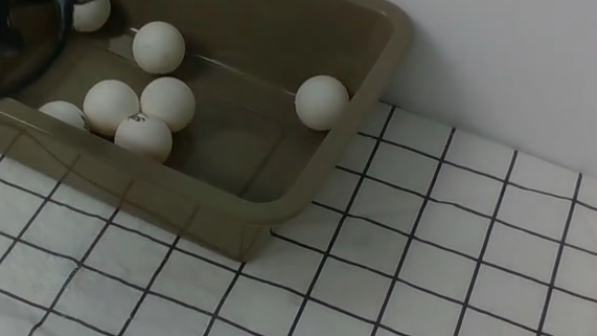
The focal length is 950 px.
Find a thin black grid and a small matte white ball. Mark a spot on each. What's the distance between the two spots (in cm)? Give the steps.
Thin black grid: pixel (344, 214), depth ≈ 65.9 cm
Small matte white ball: pixel (158, 41), depth ≈ 70.5 cm
Difference in the image plane ≈ 18.5 cm
Depth difference = 70.5 - 65.9 = 4.6 cm
Straight-line distance = √(difference in the image plane² + depth difference²) = √(18.5² + 4.6²) = 19.1 cm
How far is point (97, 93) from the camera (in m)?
0.669
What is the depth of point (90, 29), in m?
0.760
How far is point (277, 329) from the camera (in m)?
0.597
